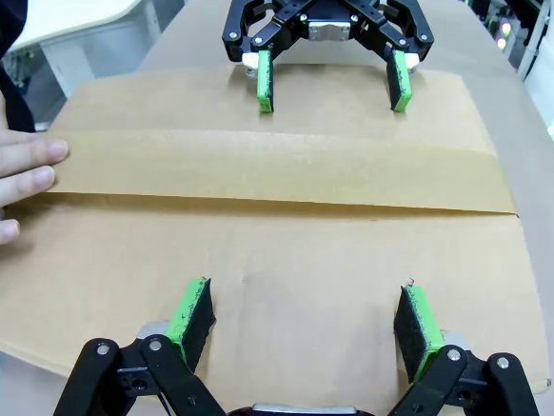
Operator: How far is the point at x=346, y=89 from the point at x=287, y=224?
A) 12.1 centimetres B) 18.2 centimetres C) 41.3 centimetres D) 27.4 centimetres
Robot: A)
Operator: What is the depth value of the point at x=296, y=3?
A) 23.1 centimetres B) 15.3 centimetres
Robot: A)
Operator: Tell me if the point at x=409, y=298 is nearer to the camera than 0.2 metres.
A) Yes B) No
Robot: A)
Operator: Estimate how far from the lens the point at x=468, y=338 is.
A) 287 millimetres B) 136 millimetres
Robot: B)
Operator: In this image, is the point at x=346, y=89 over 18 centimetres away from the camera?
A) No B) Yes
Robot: B)
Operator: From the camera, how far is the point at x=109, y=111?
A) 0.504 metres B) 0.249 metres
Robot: B)
